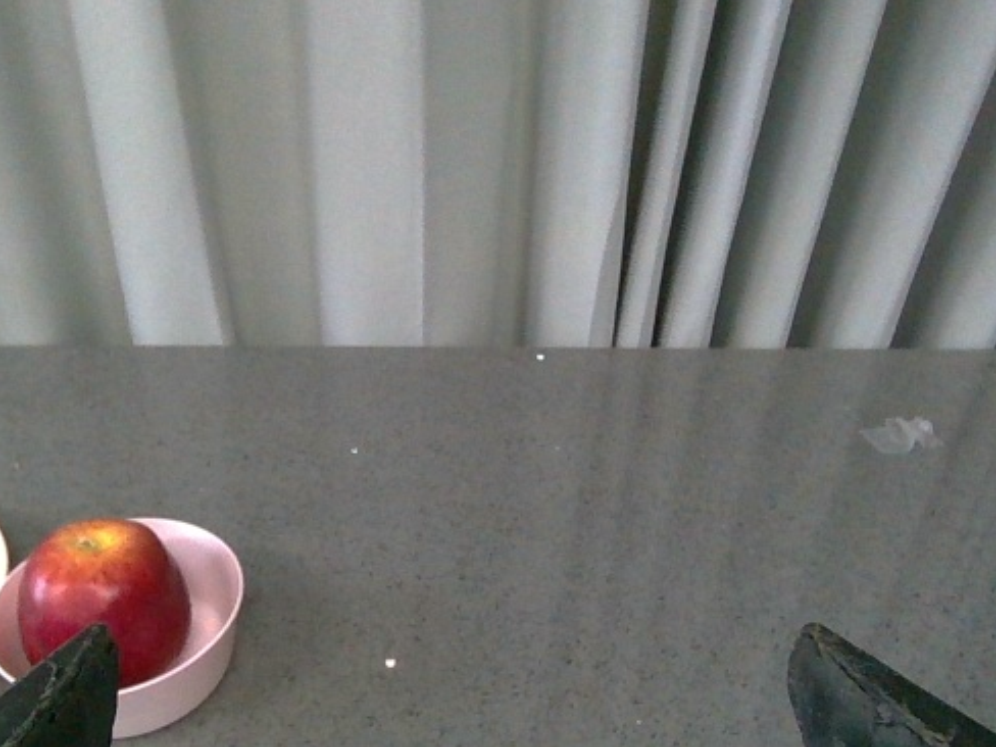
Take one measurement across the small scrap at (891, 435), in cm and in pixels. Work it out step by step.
Physical size ≈ 5.5 cm
Endpoints: (862, 435), (935, 435)
Apparent size = 935 - 862 = 73 px
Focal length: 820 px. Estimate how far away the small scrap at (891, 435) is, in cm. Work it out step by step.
Depth = focal length · physical size / apparent size = 820 · 5.5 / 73 = 61.8 cm
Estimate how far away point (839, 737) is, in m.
0.090
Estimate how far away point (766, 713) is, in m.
0.378
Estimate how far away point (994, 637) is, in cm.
41.9
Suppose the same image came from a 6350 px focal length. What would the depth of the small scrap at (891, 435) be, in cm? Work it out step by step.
Depth = focal length · physical size / apparent size = 6350 · 5.5 / 73 = 478.4 cm
